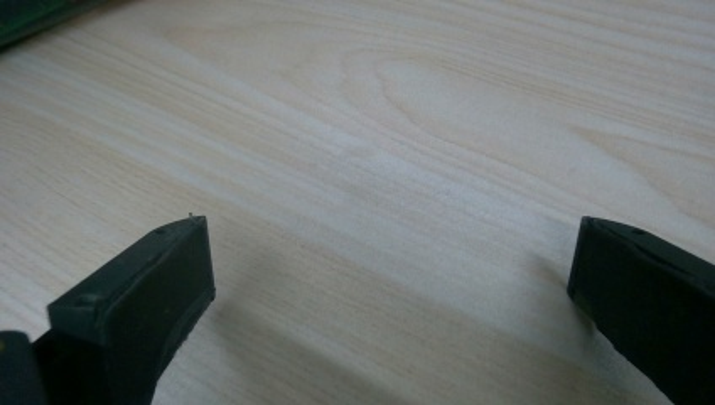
**What is the distance between the camera and the spot at (152,167), in cm? No need to be exact.**
About 12 centimeters

**What is the distance between the camera and the spot at (408,107), in cm? No need to be exact.**
About 12 centimeters

**What is the distance between the camera and the spot at (687,97), in cm? No need to be exact.**
About 12 centimeters

**What is the distance between the camera and the spot at (81,66), in cm? No need to be exact.**
About 14 centimeters

**What is the distance between the camera and the spot at (538,164), in cm? No need to be exact.**
About 11 centimeters

**What is the distance between the camera and the spot at (26,270), in cm? No need to be exact.**
About 11 centimeters

**Please tell me the depth of the spot at (53,237) as seen from the camera. Report lengths in cm. No need to be exact.**
About 11 centimeters

**How far would I have to move to get from the spot at (538,164) to the spot at (152,167) in a straight line, in cm? No need to be exact.**
About 12 centimeters

